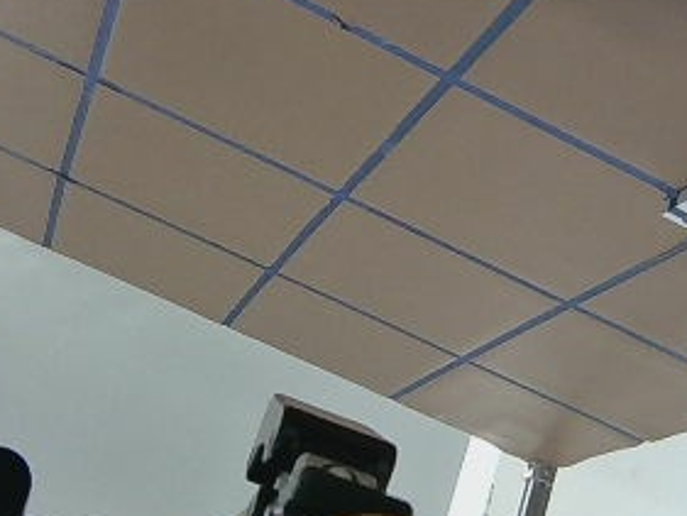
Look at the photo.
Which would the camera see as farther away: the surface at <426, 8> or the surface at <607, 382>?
surface at <607, 382>
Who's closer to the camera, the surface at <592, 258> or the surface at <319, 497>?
surface at <319, 497>
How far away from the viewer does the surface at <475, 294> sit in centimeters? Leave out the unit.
112.6
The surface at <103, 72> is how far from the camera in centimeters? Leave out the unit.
96.5
